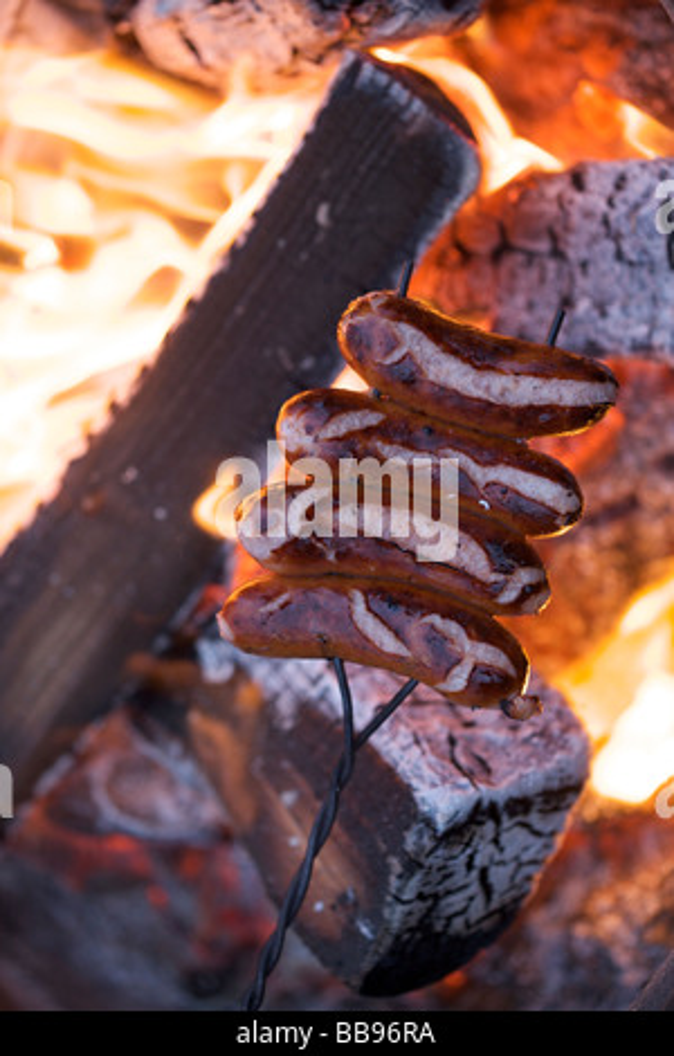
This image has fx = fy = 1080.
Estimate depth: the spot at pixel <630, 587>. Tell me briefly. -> 69.7 cm or so.
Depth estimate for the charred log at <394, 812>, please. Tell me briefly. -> 48.7 cm, roughly.
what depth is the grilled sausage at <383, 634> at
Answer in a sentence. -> I'd estimate 40.0 cm.
